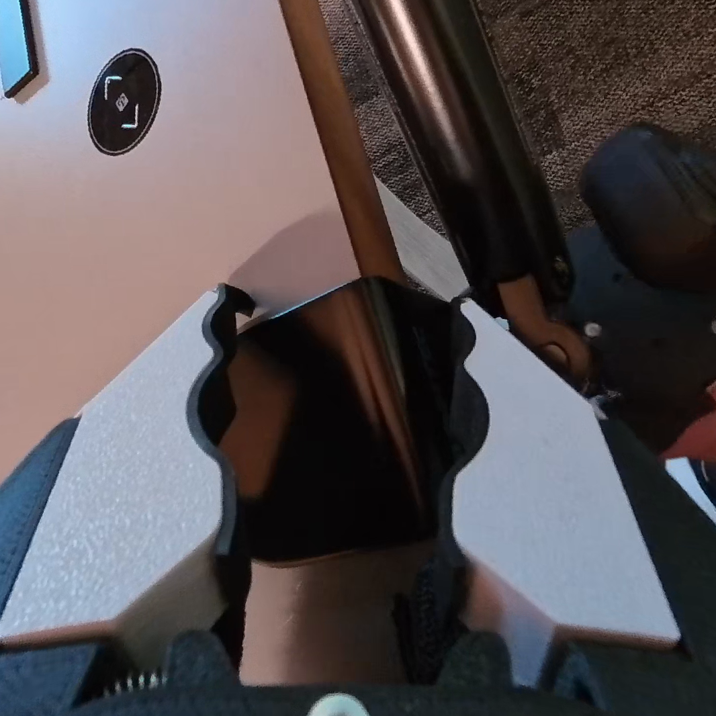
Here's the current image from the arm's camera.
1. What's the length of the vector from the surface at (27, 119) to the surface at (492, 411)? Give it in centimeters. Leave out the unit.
20.9
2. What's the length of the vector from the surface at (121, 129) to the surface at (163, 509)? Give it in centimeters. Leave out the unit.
14.9
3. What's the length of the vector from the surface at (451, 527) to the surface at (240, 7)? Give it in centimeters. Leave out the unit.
15.5
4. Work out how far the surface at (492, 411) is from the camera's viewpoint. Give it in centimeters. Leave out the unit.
9.4
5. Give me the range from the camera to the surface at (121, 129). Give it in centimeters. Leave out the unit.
17.6
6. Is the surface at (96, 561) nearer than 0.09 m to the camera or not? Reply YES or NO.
YES
